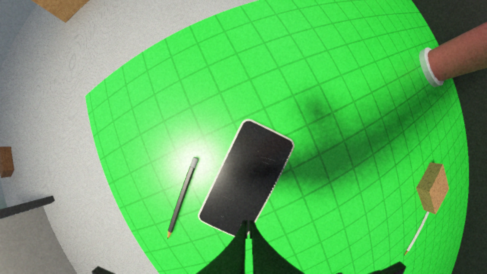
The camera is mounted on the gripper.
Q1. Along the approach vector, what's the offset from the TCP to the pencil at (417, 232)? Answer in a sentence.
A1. The gripper's remaining advance to be level with the pencil at (417, 232) is 92mm.

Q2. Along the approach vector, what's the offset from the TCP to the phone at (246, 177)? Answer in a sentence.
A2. The gripper's remaining advance to be level with the phone at (246, 177) is 92mm.

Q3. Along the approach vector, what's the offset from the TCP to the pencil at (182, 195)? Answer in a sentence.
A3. The gripper's remaining advance to be level with the pencil at (182, 195) is 91mm.

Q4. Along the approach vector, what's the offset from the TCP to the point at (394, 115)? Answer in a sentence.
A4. The gripper's remaining advance to be level with the point at (394, 115) is 104mm.

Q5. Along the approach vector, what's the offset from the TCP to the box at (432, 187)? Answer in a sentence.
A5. The gripper's remaining advance to be level with the box at (432, 187) is 63mm.

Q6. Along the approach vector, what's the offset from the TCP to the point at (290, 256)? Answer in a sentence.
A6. The gripper's remaining advance to be level with the point at (290, 256) is 97mm.

